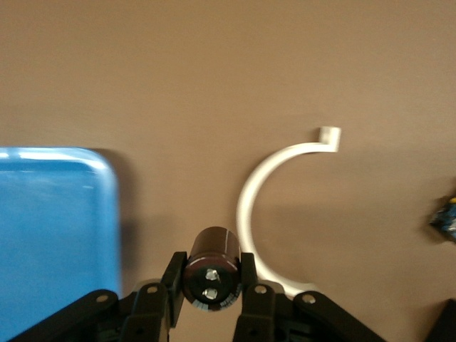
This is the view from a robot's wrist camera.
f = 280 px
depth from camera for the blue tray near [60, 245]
28.6 cm.
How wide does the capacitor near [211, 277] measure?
2.8 cm.
